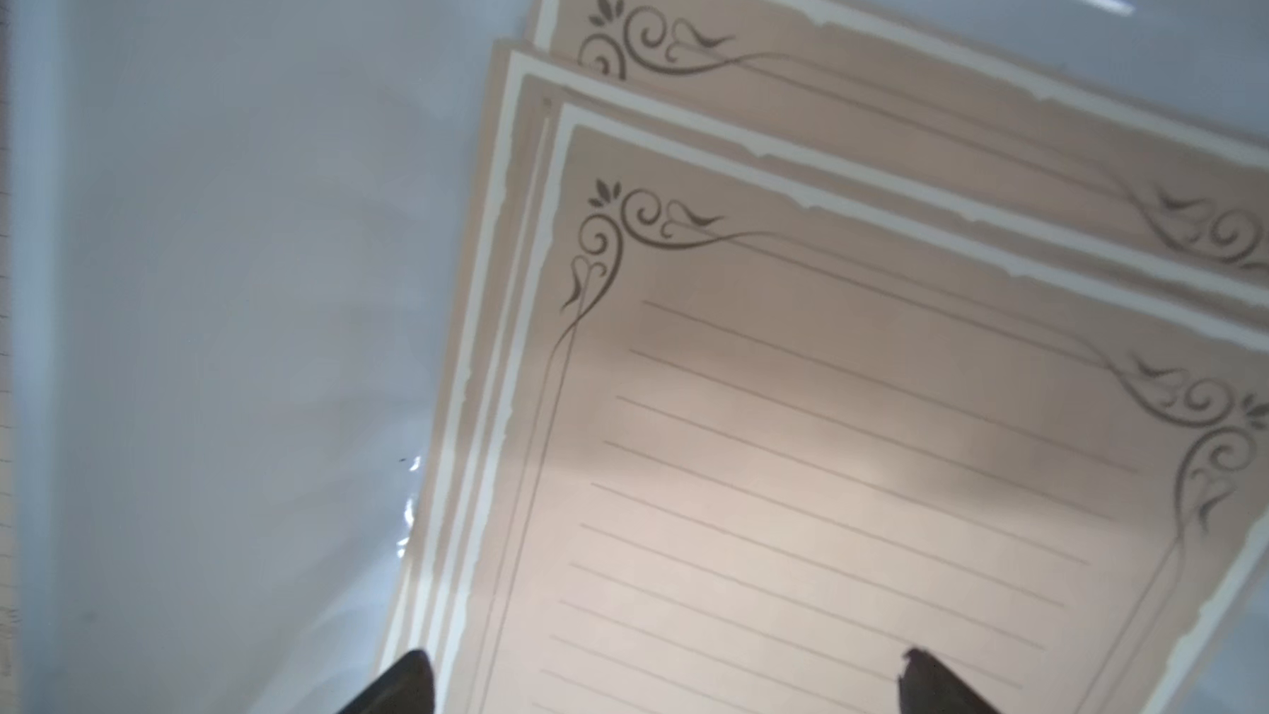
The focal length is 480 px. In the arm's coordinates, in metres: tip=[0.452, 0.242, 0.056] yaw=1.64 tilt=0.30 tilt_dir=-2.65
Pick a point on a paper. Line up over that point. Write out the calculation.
Paper: at (1077, 167)
Spot straight below the gripper: (684, 567)
Offset right in the picture ≈ 0.083 m
Offset up in the picture ≈ 0.095 m
Picture right, in the arm's axes = (cos(yaw), sin(yaw)) = (cos(1.64), sin(1.64)) = (-0.069, 0.998)
Picture up, in the arm's axes = (-sin(yaw), cos(yaw)) = (-0.998, -0.069)
Move = offset right × picture right + offset up × picture up = 0.083 × (-0.069, 0.998) + 0.095 × (-0.998, -0.069) = (-0.101, 0.076) m
Goal = tip + move = (0.452, 0.242) + (-0.101, 0.076) = (0.351, 0.318) m
Distance to move = √((-0.101)² + 0.076²) = 0.126 m
Lined up before moving (within 0.02 m)? 0.126 ≥ 0.02, so no
